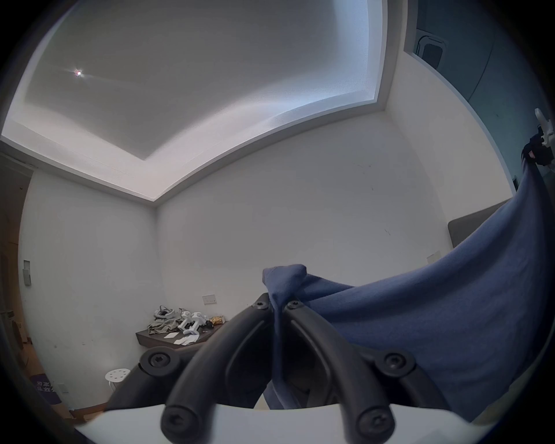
The direct distance between the surface at (212, 98) and the surface at (204, 237) works out to 1.40 m.
The surface at (204, 237) sits 1.63 m from the camera.
The scene depth at the surface at (212, 98) is 1.15 m.
